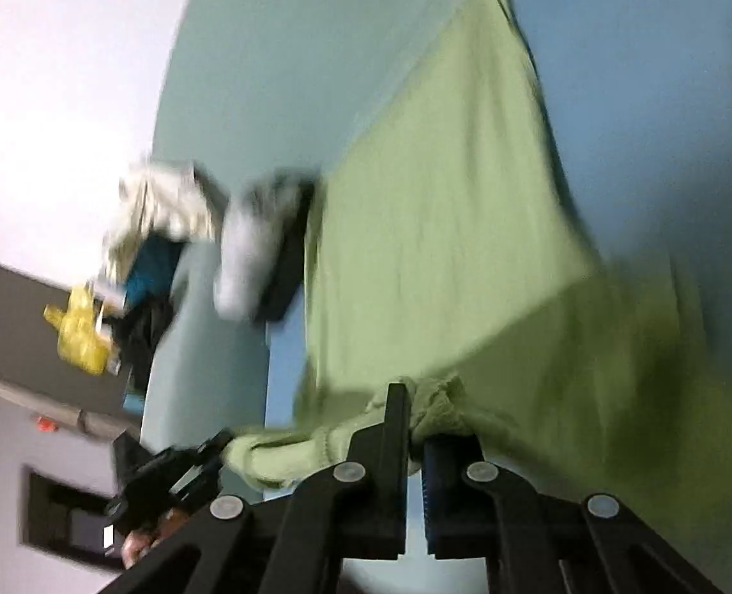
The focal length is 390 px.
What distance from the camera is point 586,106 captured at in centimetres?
23.8

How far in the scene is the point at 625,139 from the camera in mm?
203

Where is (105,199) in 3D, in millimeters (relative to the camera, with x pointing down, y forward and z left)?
(-260, 906, 728)

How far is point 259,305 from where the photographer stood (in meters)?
0.686

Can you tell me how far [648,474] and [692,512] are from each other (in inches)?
1.32

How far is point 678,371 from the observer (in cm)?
14.8

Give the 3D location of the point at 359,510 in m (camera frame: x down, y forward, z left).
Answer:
(0.046, 0.077, 0.002)

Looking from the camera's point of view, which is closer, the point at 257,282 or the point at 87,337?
the point at 257,282

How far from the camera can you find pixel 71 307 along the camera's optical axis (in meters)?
1.243

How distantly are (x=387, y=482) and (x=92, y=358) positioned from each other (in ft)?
5.193

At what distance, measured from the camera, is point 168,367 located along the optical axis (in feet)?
2.274

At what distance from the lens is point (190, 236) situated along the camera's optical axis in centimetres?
86.3

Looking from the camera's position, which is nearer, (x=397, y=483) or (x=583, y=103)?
(x=397, y=483)

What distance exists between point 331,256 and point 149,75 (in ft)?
1.767

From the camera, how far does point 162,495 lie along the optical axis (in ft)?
0.992

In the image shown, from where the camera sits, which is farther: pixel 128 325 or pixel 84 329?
pixel 84 329

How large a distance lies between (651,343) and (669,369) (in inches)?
0.72
